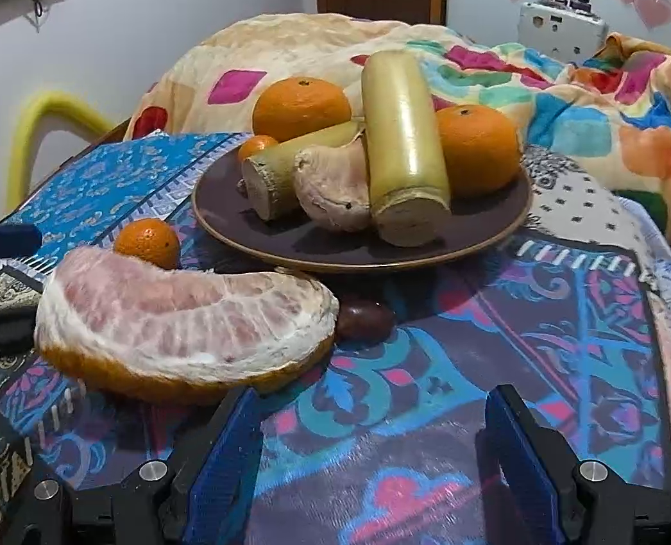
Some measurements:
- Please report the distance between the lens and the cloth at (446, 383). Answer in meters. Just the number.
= 0.136
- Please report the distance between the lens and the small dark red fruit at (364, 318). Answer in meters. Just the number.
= 0.153
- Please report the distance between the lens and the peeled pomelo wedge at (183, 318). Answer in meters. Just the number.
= 0.123
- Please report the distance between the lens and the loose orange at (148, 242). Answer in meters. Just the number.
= 0.179
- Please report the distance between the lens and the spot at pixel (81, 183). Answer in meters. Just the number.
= 0.323
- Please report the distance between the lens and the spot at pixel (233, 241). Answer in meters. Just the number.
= 0.169
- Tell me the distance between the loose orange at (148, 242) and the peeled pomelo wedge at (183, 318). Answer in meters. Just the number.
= 0.076
